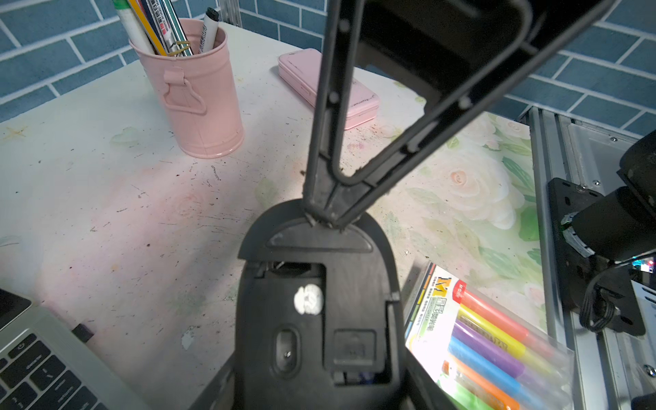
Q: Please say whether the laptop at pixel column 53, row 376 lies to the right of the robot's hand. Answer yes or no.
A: No.
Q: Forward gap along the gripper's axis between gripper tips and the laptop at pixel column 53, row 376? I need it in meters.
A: 0.041 m.
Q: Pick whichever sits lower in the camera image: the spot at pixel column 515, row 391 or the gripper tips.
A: The spot at pixel column 515, row 391.
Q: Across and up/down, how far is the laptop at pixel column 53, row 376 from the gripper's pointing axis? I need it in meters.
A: 0.201 m left / 0.087 m down.
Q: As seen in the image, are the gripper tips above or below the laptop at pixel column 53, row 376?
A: Above.
